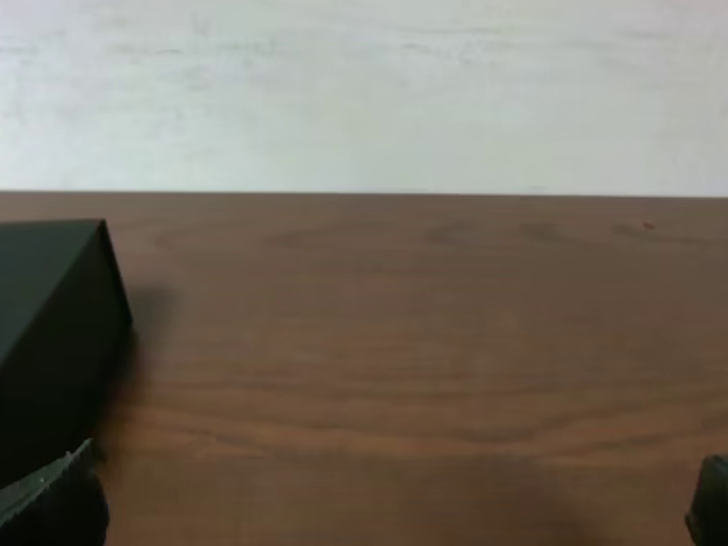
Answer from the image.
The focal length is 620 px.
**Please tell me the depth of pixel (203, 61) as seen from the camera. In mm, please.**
573 millimeters.

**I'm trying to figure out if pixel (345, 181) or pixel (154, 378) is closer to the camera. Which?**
Pixel (154, 378).

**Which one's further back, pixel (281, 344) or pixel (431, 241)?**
Pixel (431, 241).

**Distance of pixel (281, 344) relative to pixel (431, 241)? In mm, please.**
178 millimeters.

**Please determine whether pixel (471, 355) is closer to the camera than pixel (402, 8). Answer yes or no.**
Yes.

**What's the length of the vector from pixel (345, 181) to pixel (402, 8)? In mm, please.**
169 millimeters.

